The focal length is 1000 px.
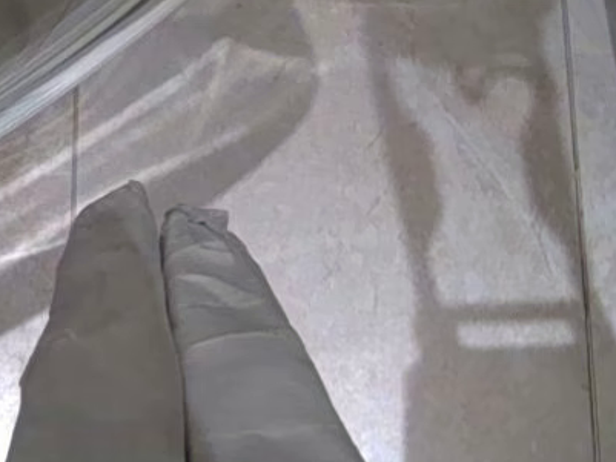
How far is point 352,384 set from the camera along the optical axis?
0.658m

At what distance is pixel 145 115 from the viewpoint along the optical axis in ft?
2.194

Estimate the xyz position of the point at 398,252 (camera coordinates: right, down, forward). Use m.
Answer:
(0.055, 0.015, 0.685)

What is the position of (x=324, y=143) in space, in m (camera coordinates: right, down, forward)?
(0.008, -0.058, 0.692)

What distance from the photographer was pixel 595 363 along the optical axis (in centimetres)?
69.5

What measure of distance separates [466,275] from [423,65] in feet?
0.480

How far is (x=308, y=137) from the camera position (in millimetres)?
690

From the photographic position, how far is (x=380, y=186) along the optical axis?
69.3cm

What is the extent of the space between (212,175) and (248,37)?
0.101m

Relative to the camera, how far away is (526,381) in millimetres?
682

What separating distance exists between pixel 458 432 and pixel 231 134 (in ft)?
0.787

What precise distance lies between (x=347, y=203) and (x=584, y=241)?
0.511 ft

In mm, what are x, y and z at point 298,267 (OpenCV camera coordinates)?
(-9, 24, 668)

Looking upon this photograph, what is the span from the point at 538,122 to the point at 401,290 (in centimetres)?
15.2

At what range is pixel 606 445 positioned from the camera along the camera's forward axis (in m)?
0.684

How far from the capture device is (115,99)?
0.668 meters

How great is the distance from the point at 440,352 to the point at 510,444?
0.233 ft

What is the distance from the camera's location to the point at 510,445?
67.0 centimetres
